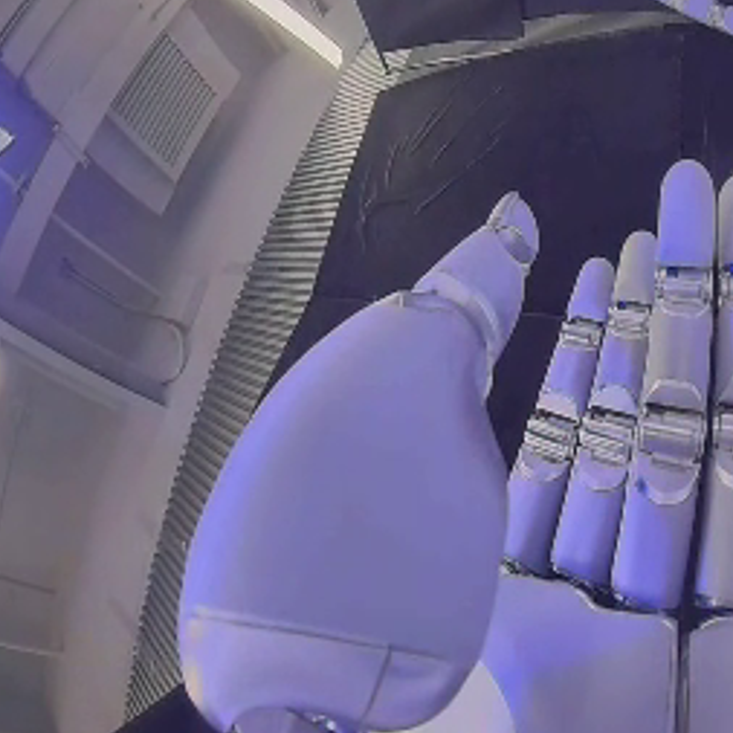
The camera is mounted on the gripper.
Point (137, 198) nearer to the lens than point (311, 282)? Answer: no
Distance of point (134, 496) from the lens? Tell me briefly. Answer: Estimated at 149 cm.
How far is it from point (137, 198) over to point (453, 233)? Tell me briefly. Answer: Close to 151 cm.
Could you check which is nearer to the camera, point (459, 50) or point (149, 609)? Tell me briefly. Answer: Point (459, 50), I think.
